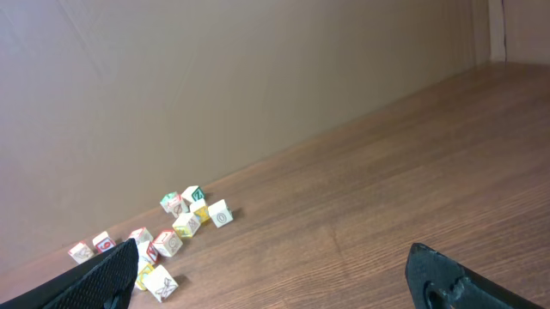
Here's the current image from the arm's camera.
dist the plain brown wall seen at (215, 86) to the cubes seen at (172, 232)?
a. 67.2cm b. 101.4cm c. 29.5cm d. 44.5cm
c
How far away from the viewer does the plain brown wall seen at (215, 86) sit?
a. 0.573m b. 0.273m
a
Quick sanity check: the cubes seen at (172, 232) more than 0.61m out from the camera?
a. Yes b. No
b
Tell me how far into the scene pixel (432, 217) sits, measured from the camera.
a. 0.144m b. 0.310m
b
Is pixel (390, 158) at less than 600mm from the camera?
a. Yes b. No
a
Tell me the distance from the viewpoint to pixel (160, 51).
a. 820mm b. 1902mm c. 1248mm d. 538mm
d
